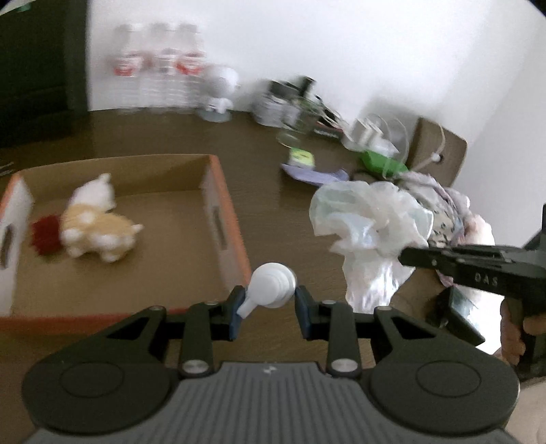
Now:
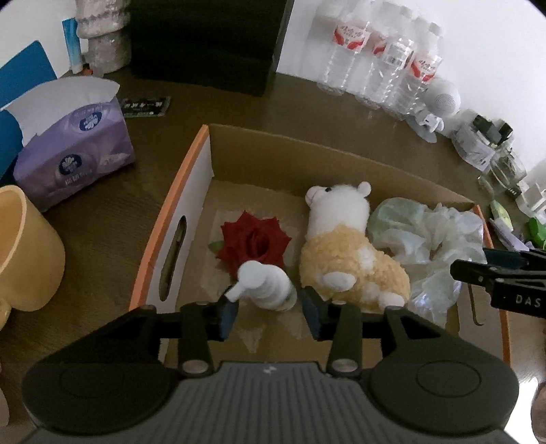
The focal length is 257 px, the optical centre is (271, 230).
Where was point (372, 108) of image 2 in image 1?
[164, 112]
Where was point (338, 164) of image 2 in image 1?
[87, 168]
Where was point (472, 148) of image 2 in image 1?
[265, 112]
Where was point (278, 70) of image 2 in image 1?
[87, 109]
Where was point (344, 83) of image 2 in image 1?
[138, 102]
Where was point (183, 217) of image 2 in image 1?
[11, 225]
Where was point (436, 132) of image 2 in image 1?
[230, 111]
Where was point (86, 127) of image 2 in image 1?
out of view
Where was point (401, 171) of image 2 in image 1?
[126, 156]
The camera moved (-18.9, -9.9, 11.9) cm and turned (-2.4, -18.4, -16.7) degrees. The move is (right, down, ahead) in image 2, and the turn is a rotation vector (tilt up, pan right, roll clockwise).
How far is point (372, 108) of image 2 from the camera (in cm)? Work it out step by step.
Same point in image 1: (164, 112)
Lens distortion: too large to triangulate
Depth by eye ≈ 43.7 cm
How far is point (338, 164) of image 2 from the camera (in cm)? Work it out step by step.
Same point in image 1: (87, 168)
Lens distortion: too large to triangulate
Depth by eye ≈ 23.5 cm
